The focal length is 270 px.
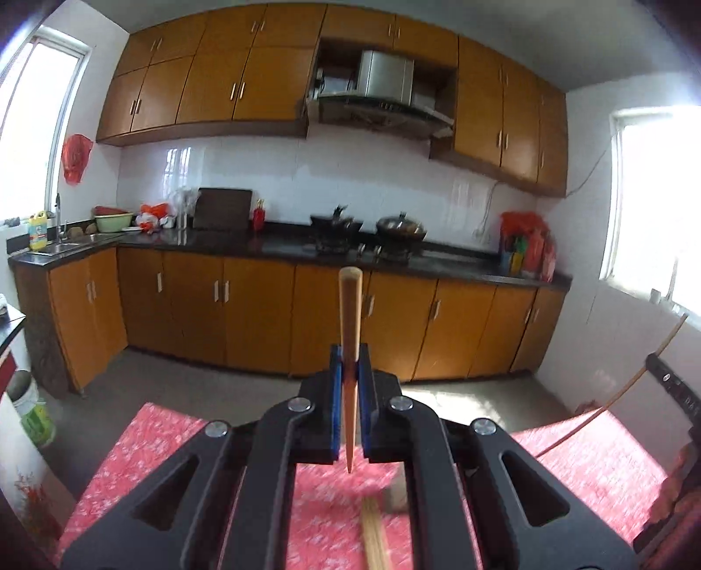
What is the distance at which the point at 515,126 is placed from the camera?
136.0 centimetres

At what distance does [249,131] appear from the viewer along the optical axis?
1.469m

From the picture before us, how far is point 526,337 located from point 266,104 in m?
2.256

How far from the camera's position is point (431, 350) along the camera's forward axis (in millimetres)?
1540

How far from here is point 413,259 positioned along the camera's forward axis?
1.568 meters

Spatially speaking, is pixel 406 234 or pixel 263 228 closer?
pixel 406 234

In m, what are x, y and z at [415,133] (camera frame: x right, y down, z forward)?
(0.441, -1.020, 1.551)

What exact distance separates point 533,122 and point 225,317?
243.2 cm

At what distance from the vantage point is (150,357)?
1355mm

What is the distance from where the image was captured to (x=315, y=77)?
133.8 cm

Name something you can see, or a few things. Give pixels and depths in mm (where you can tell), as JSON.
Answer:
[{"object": "holder", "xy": [399, 496], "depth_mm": 276}, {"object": "kitchen counter", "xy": [281, 245], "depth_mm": 1436}, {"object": "wooden chopstick", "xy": [349, 307]}]

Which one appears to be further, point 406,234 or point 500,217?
point 500,217

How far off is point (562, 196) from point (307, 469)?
2370mm

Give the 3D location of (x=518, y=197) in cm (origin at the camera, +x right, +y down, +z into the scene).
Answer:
(144.7, -76.2, 188.6)

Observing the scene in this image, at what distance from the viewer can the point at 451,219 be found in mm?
1887

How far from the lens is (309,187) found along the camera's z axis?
1728 millimetres

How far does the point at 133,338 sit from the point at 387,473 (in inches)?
69.87
